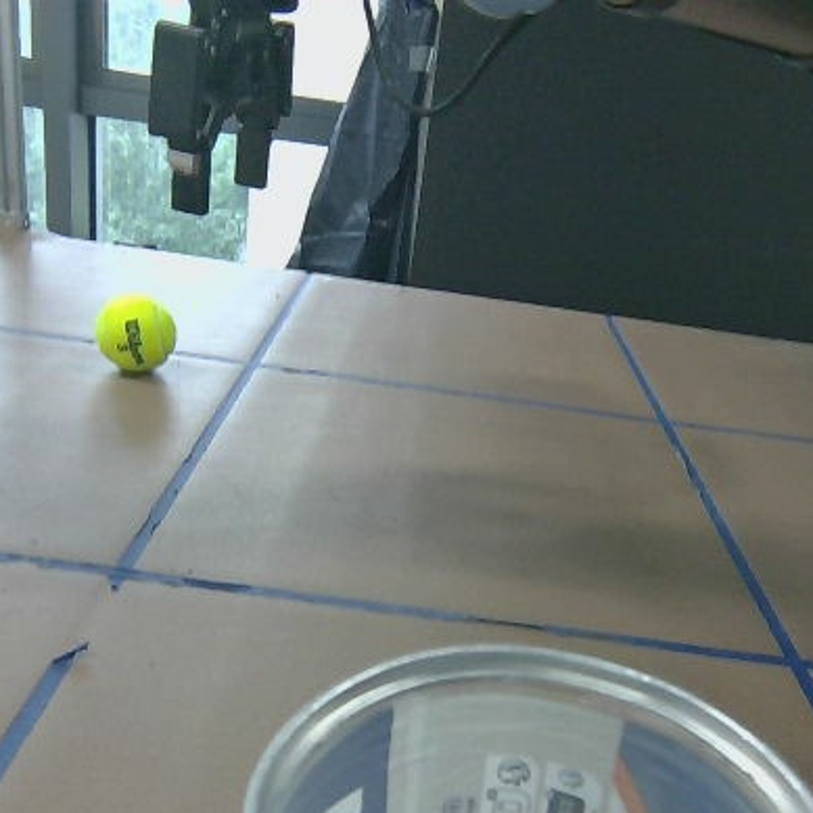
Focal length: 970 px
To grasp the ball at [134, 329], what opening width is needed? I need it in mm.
Around 64 millimetres, I'd say.
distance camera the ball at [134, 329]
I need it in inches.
Estimated at 32.5 inches.
